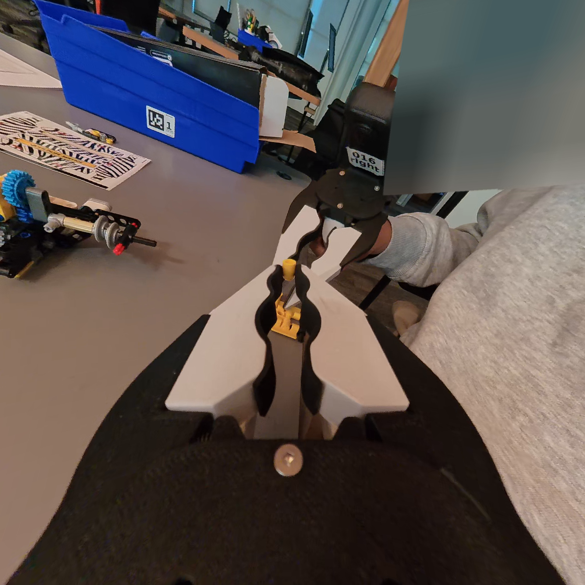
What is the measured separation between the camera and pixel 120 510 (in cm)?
4.3

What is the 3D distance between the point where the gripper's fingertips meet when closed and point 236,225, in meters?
0.19

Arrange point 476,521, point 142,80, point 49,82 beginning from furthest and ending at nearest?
point 49,82
point 142,80
point 476,521

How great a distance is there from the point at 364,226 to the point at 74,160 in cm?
33.1

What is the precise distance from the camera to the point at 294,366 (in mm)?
202

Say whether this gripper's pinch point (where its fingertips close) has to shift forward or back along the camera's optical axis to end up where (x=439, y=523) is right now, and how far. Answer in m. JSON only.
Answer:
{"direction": "back", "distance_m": 0.111}

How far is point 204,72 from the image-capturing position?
0.37m

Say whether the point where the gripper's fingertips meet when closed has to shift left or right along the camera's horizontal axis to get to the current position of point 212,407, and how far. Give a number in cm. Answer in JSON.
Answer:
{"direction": "left", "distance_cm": 2.1}

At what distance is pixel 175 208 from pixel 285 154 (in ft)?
10.64

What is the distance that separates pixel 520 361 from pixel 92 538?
0.763ft

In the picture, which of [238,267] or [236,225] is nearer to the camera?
[238,267]

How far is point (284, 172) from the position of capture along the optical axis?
530 millimetres

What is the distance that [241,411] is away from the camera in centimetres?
6.7

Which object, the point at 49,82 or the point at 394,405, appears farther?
the point at 49,82

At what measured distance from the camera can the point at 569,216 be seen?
194mm

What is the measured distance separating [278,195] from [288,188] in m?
0.06

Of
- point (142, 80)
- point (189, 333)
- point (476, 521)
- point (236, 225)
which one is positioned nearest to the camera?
point (476, 521)

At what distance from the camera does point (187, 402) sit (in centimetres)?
6.5

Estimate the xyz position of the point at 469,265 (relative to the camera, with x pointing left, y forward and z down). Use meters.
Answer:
(-0.177, 0.245, -0.027)

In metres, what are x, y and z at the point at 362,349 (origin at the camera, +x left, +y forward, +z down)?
(-0.023, 0.081, 0.019)

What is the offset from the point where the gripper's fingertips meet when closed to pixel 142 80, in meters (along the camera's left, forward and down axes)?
(0.207, 0.186, -0.278)

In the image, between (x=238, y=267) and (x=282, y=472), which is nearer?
(x=282, y=472)

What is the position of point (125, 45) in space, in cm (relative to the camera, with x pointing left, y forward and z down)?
(21.3, 31.2, -31.4)

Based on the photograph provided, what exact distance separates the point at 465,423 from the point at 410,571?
3.5 centimetres

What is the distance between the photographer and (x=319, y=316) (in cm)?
9.6

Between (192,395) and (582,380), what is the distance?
219mm

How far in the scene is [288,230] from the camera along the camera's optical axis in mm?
245
